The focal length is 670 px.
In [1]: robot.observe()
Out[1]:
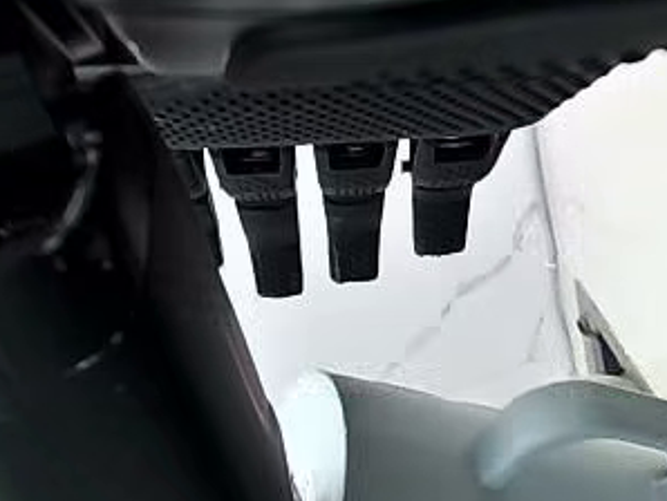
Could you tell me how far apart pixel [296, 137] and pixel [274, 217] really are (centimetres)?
About 7.0 cm
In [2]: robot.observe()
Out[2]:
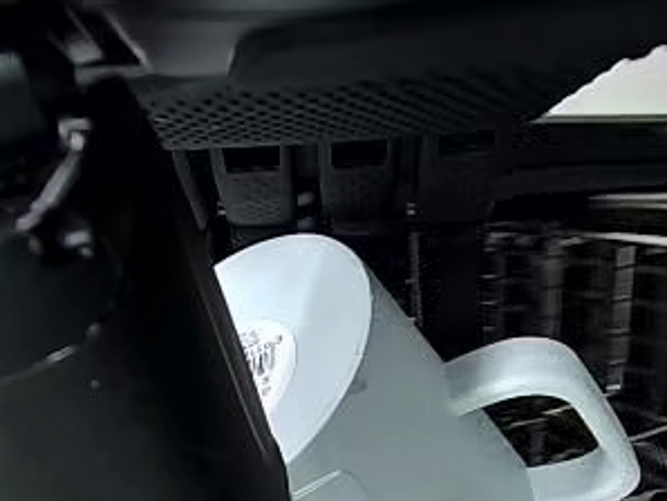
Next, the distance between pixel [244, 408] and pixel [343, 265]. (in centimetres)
About 7.8 cm
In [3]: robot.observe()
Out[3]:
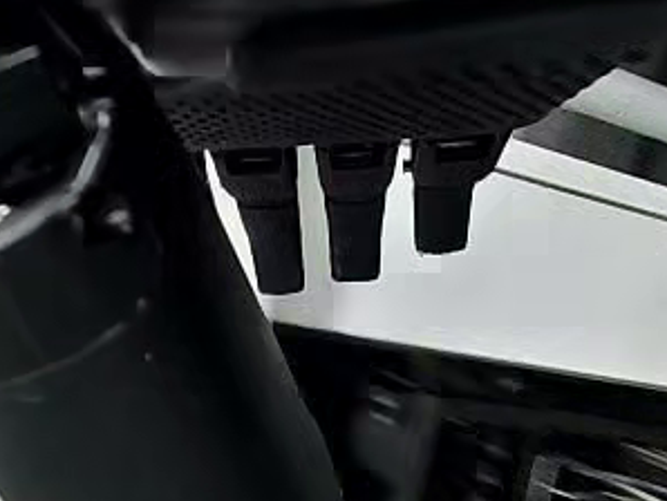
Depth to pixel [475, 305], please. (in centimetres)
About 38.9 cm
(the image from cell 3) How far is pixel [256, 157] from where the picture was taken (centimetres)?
About 13.3 cm
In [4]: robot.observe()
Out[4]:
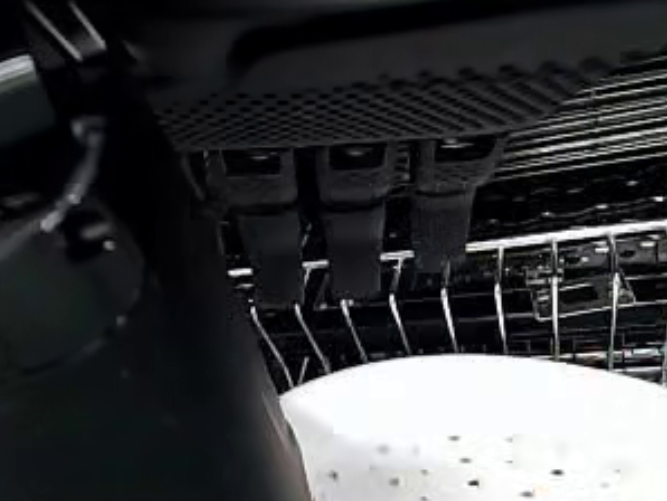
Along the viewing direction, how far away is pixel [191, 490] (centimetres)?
About 6.3 cm
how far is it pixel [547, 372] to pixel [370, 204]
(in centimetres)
About 15.4 cm
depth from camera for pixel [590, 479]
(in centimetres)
About 25.4 cm
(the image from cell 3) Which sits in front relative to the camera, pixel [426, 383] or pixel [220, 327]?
Pixel [220, 327]
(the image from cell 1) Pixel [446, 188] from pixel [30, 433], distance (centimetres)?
About 11.8 cm
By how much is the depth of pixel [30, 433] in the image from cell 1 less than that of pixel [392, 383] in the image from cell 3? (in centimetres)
31.3 cm
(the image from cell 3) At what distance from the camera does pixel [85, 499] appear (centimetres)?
About 5.8 cm
